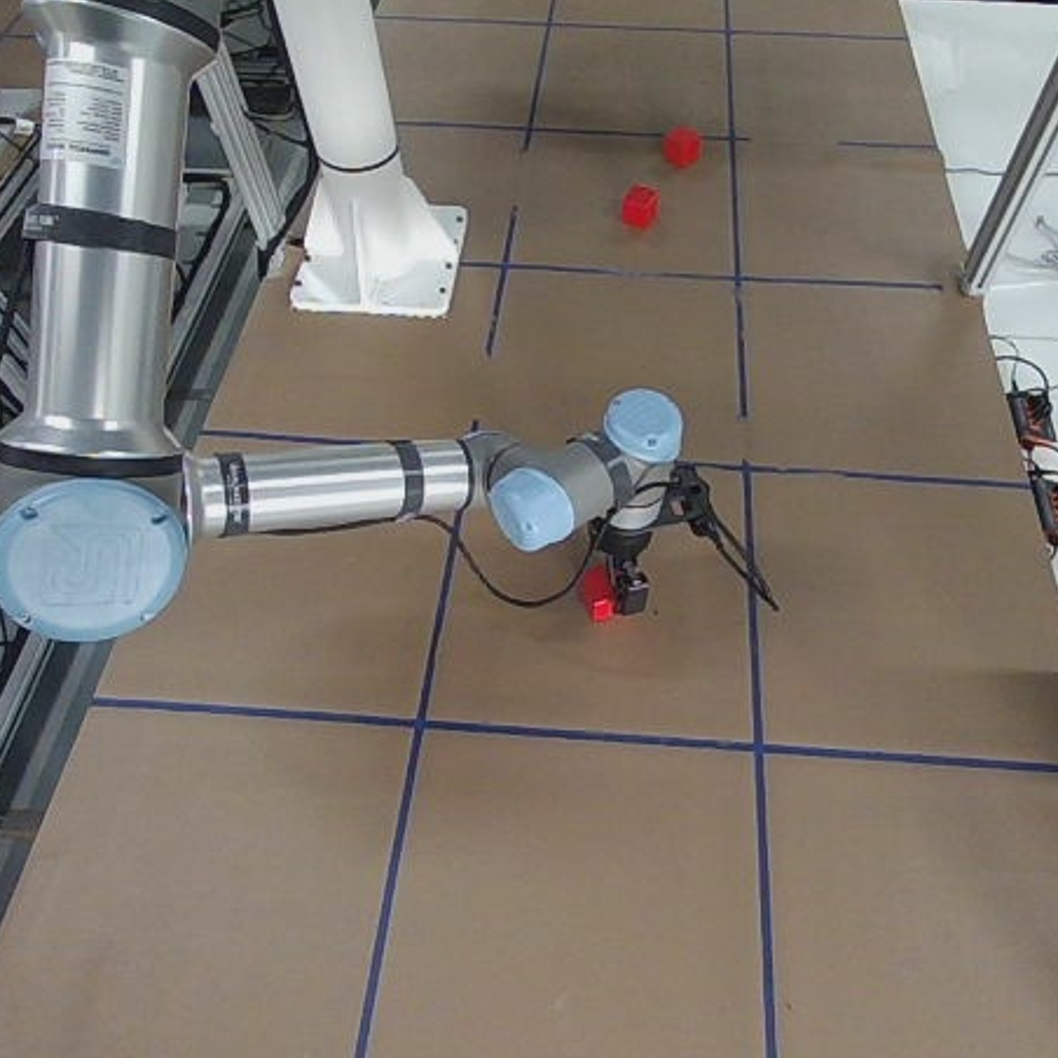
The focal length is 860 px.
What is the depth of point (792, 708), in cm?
103.3
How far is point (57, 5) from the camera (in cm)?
52.6
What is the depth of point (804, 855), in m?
0.939
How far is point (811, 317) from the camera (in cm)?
141.4
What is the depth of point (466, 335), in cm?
138.6
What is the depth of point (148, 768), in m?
0.994
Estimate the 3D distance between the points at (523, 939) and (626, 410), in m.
0.554
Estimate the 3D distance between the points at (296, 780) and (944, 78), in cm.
199.9
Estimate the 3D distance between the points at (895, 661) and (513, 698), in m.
0.473
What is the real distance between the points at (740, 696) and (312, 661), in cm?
52.6
